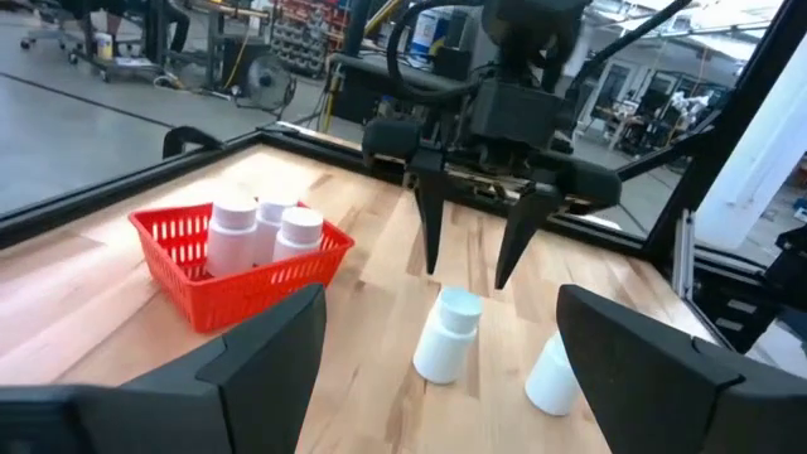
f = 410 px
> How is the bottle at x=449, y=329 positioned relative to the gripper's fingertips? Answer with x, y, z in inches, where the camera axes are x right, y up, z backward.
0.8, -2.1, -7.7
